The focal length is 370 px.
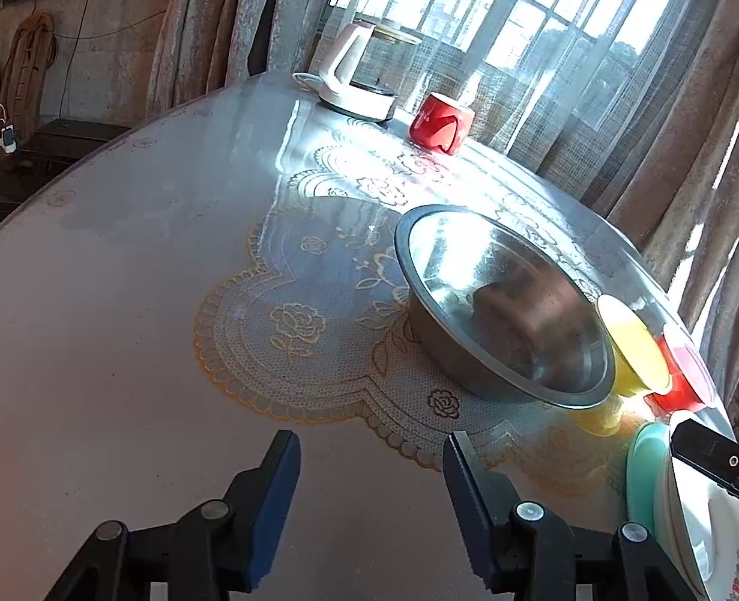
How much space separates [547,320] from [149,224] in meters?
0.311

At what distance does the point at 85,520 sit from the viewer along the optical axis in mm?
95

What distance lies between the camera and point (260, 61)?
2.676 ft

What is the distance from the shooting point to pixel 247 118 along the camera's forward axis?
1.388 ft

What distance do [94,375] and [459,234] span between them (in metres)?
0.254

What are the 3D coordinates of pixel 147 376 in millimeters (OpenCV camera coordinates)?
(-108, 34, 152)

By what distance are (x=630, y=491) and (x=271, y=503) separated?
248mm

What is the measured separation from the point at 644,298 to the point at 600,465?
18.34 inches

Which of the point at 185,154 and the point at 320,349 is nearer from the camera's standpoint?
the point at 320,349

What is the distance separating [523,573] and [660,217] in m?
1.213

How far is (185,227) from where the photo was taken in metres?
0.235

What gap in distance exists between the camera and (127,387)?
144 millimetres

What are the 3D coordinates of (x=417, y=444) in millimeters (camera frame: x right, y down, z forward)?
(25, 74, 180)

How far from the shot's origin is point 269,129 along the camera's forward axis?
1.355ft

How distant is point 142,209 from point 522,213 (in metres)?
0.491

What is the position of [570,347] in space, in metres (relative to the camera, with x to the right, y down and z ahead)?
(0.152, 0.032, 0.248)

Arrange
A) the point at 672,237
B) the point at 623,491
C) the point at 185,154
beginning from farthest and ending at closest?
the point at 672,237 > the point at 185,154 > the point at 623,491

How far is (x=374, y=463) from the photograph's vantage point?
0.164m

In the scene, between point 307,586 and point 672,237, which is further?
point 672,237

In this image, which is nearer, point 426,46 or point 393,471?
point 393,471

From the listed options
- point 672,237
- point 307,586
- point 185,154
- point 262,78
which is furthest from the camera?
point 672,237

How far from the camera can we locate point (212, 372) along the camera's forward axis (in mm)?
168

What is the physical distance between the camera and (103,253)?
193 millimetres
